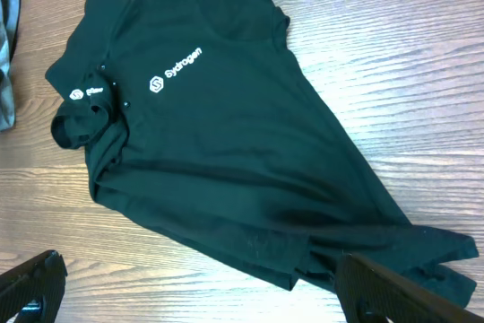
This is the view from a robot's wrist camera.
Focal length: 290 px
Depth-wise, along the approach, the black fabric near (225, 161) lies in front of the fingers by 11.7 inches.
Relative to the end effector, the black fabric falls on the right.
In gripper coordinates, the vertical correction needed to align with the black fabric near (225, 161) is 3.9 inches down.
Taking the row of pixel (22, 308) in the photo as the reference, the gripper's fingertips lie above it.
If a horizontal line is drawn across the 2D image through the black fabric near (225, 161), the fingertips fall below it.
